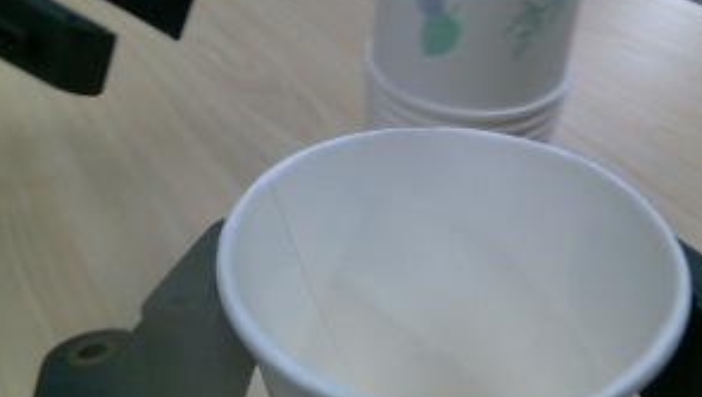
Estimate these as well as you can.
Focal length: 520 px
The spot at x=298, y=129 closer than the spot at x=548, y=179?
=> nope
Please tell me the depth of the spot at x=22, y=322 as seen from the camera.
=> ~232 millimetres
What's farther from the viewpoint: the spot at x=293, y=117 or the spot at x=146, y=217?
=> the spot at x=293, y=117
